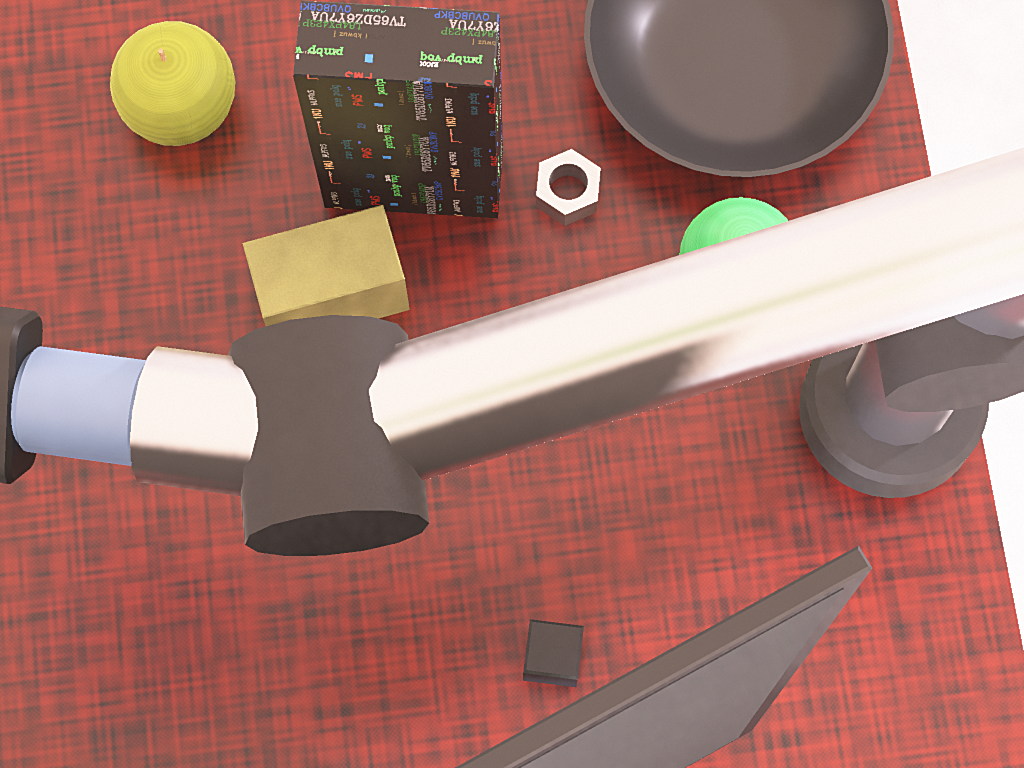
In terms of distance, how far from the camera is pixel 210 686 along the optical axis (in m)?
1.088

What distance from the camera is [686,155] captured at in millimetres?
1141

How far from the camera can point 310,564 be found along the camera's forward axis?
1105 mm

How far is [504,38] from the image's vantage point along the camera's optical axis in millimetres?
1188

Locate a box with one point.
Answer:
(402, 106)

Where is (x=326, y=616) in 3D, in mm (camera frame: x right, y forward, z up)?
(-93, 1098, -117)

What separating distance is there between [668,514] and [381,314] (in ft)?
0.594

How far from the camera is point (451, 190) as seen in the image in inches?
44.24

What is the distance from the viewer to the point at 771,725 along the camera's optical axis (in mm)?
1081

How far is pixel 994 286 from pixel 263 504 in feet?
0.930

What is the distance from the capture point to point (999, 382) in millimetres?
949

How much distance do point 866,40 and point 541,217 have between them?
0.644 feet

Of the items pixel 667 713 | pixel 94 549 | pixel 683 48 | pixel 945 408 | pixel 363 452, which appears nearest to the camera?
pixel 667 713

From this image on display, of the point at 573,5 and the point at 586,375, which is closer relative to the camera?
the point at 586,375

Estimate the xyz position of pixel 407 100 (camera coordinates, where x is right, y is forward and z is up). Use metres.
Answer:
(-0.049, 1.019, 0.132)

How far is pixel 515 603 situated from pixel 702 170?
9.51 inches

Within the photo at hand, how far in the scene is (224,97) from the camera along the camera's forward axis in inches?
44.76
